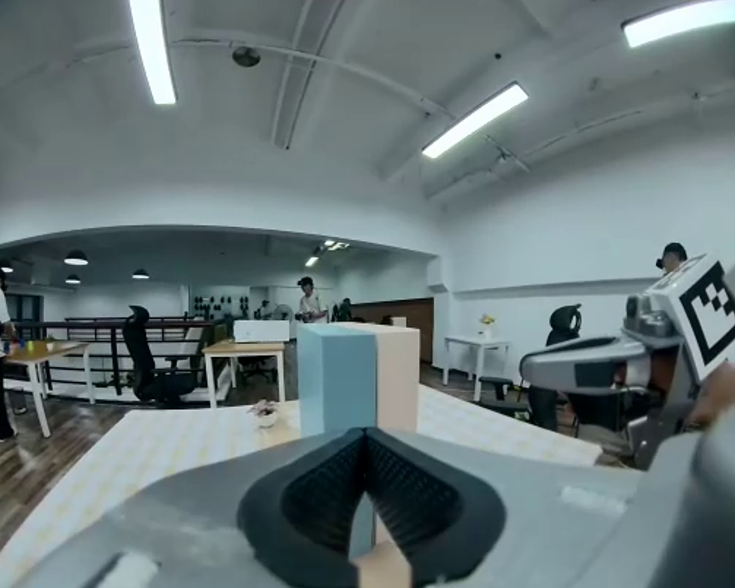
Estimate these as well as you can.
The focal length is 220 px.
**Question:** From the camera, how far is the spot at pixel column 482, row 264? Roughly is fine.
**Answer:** 316 centimeters

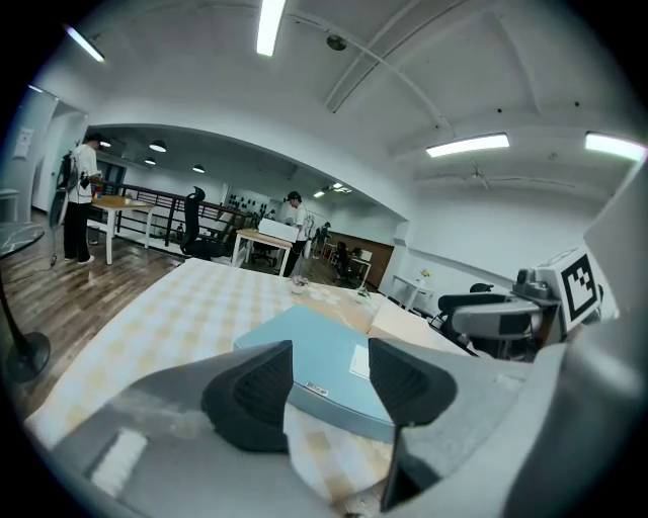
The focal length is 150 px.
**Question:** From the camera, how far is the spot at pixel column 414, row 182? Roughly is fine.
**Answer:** 321 centimeters

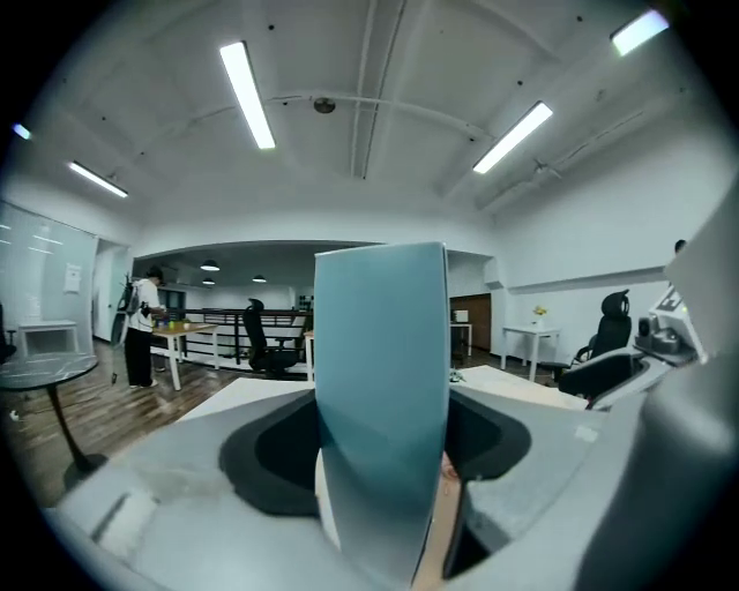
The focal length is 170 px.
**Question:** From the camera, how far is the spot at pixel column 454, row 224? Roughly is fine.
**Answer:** 294 centimeters

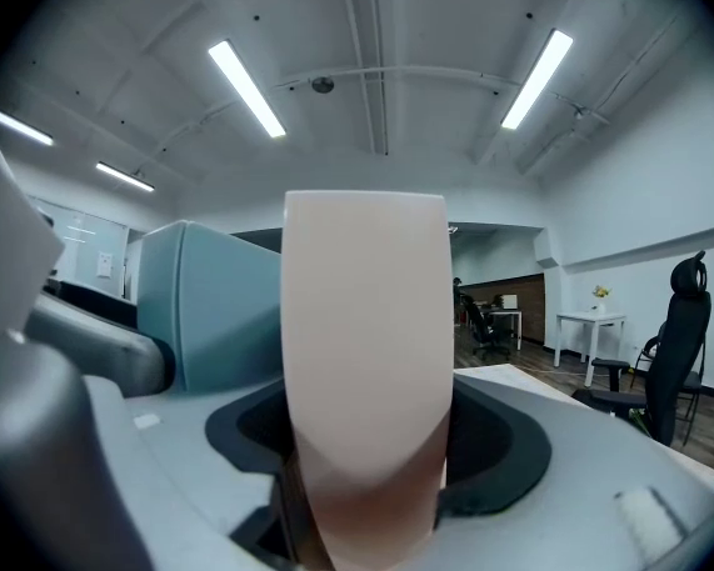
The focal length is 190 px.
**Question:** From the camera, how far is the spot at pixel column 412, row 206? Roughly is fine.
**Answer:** 8 centimeters

